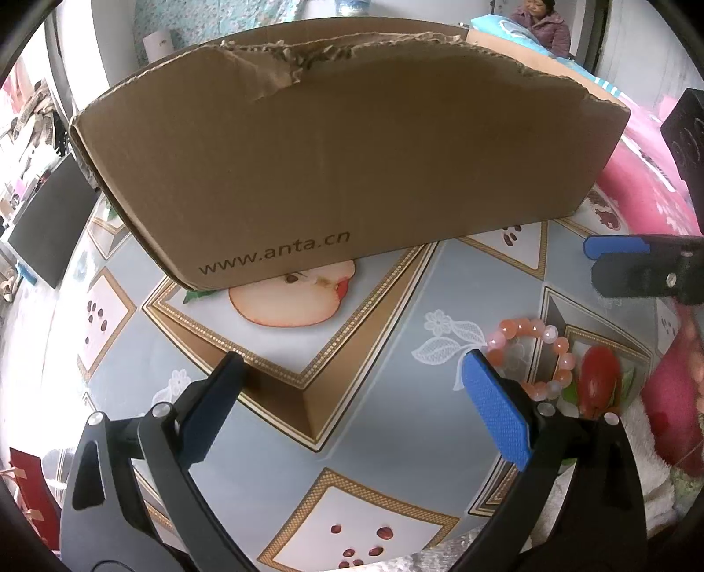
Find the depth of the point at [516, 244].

15.2 centimetres

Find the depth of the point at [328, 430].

9.9 centimetres

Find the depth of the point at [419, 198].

11.6 centimetres

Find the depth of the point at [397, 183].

10.5 centimetres

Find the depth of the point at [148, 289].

13.5 centimetres

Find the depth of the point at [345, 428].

10.0 centimetres

